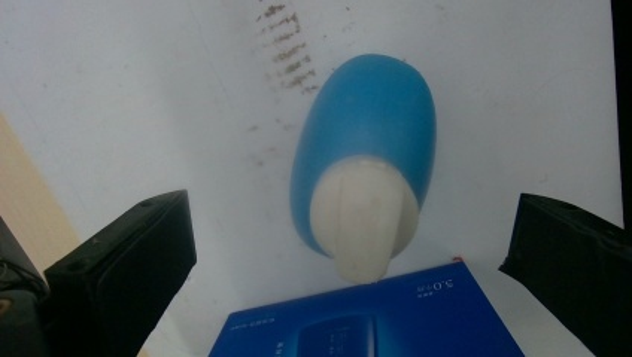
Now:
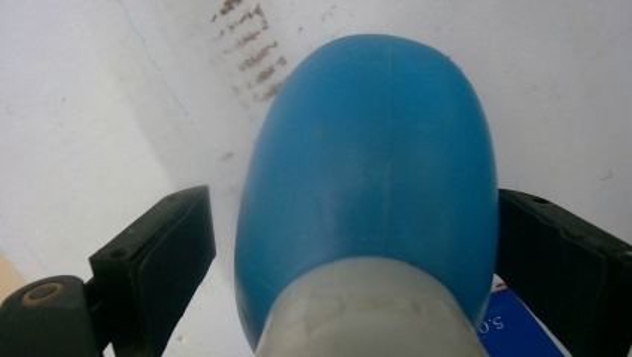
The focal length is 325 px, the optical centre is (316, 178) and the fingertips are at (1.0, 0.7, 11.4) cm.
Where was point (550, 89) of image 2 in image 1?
[508, 107]
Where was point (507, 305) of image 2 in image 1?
[458, 272]
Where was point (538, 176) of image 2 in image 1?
[492, 174]
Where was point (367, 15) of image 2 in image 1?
[377, 33]
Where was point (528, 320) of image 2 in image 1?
[471, 283]
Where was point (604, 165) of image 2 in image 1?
[542, 170]
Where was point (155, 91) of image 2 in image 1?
[202, 69]
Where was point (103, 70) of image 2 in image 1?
[163, 47]
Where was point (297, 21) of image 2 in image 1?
[323, 30]
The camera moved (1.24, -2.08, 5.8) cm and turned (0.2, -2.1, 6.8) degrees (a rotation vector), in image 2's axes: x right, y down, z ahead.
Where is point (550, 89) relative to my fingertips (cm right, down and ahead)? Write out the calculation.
Match in image 1: (508, 107)
Lens distortion: small
With the camera's turn undone = (508, 107) rotated by (-0.2, 2.1, -6.8) degrees = (514, 83)
Parallax in x = 514 - 550 = -36 px
Pixels from centre = 514 - 316 = 198 px
Depth = (focal length · move right - pixels from centre · move ahead) / parallax = (325 · 1.24 - 198 · 5.8) / (-36) = (403 - 1148.4) / (-36) = -745.4 / (-36) = 20.7 cm
Right of the camera ≈ 15.1 cm
Down from the camera ≈ -5.8 cm
Offset = (right, down, depth) - fingertips = (15.1, -5.8, 20.7) - (1.0, 0.7, 11.4) = (14.1, -6.5, 9.3) cm
Is that point where the fingertips would close? no
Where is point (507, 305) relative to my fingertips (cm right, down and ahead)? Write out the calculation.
Match in image 1: (458, 272)
Lens distortion: small
With the camera's turn undone = (458, 272) rotated by (-0.2, 2.1, -6.8) degrees = (483, 256)
Parallax in y = 256 - 305 = -49 px
Pixels from centre = 256 - 178 = 78 px
Depth = (focal length · move down - pixels from centre · move ahead) / parallax = (325 · (-2.08) - 78 · 5.8) / (-49) = (-676 - 452.4) / (-49) = -1128.4 / (-49) = 23.0 cm
Right of the camera ≈ 13.7 cm
Down from the camera ≈ 9.1 cm
Offset = (right, down, depth) - fingertips = (13.7, 9.1, 23.0) - (1.0, 0.7, 11.4) = (12.7, 8.4, 11.6) cm
Is that point where the fingertips would close? no
